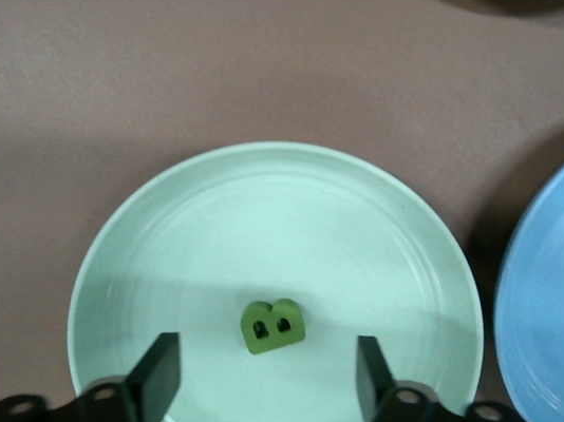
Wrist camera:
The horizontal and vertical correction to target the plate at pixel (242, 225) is 1 inch to the left and 2 inches up.
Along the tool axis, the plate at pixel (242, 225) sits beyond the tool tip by 2 inches.
